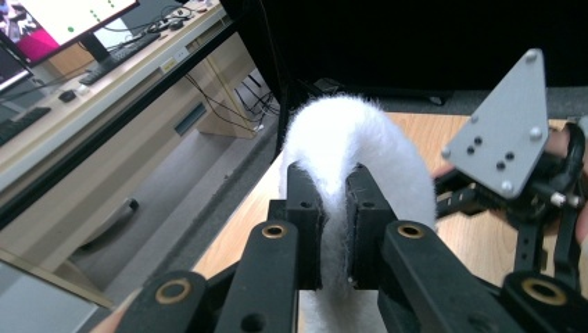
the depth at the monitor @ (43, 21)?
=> 48.0 inches.
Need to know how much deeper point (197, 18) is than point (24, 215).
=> 14.1 inches.
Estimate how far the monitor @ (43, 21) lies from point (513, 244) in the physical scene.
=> 66.8 inches.
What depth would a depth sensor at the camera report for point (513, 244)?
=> 15.3 inches.
